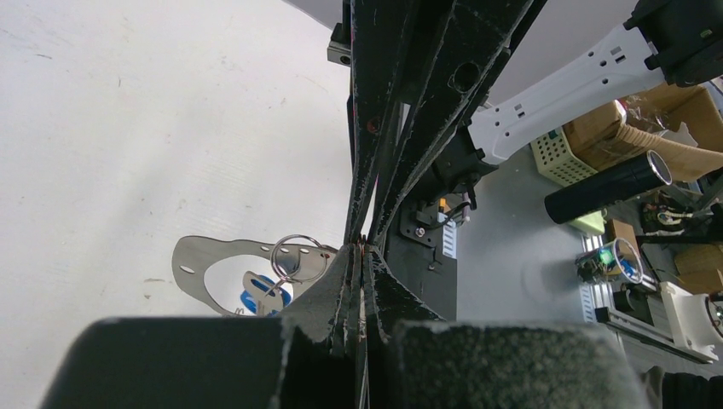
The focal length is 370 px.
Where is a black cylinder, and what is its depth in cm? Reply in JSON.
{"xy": [636, 176], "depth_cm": 66.0}
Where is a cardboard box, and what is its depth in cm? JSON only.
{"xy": [606, 141], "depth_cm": 70.1}
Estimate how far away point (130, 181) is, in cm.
38.1
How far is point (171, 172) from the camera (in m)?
0.41
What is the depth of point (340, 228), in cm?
49.7
